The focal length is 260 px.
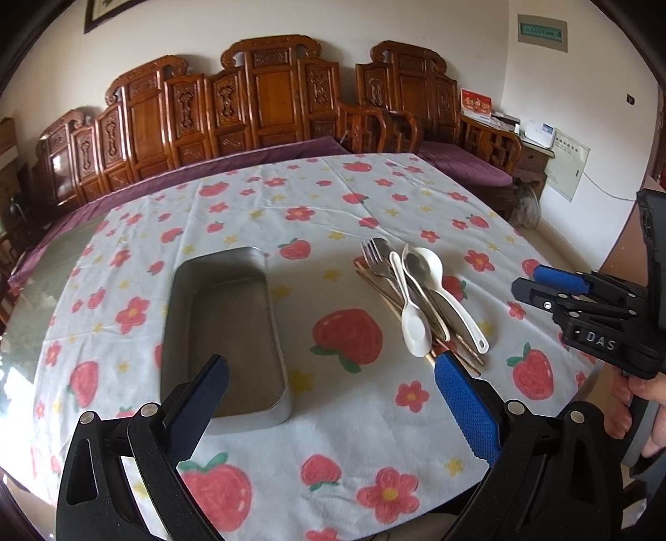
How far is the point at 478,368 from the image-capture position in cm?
24.9

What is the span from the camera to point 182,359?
0.783 ft

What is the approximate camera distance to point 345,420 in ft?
0.716

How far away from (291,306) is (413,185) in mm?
448

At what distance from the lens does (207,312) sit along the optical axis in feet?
0.987

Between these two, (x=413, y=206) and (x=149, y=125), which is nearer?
(x=413, y=206)

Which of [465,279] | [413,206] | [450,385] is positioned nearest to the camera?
[450,385]

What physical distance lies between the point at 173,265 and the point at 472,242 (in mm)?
526

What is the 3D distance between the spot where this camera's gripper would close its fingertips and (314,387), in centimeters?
13.3

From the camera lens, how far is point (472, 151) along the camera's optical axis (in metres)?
1.256

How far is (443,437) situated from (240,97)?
4.754ft

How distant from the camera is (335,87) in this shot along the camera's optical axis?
1064mm

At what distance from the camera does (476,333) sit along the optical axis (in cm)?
26.7

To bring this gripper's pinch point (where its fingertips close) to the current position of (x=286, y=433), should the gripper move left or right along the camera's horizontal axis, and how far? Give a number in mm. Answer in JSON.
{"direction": "left", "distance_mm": 43}

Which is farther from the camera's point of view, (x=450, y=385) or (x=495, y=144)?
(x=495, y=144)

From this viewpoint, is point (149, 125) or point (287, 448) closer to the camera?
point (287, 448)

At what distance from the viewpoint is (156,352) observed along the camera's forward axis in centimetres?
25.8

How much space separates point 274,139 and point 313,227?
0.997 metres

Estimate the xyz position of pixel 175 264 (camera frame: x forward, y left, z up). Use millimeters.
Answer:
(368, 263, 31)

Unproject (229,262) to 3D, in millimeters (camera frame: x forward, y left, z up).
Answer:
(317, 135, 27)

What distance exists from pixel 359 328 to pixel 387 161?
23.09 inches

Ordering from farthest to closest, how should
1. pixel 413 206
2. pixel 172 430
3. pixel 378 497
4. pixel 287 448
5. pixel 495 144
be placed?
pixel 495 144
pixel 413 206
pixel 287 448
pixel 378 497
pixel 172 430

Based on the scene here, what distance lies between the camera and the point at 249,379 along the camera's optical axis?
0.800 feet

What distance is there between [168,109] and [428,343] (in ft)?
4.842

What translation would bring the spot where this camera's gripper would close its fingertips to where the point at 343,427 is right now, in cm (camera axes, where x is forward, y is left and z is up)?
(8.2, -1.0, -10.0)

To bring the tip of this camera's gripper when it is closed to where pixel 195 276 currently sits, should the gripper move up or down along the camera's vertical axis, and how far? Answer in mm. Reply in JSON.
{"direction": "up", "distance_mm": 44}

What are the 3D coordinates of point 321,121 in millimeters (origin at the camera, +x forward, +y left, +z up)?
(1152, 56, 850)
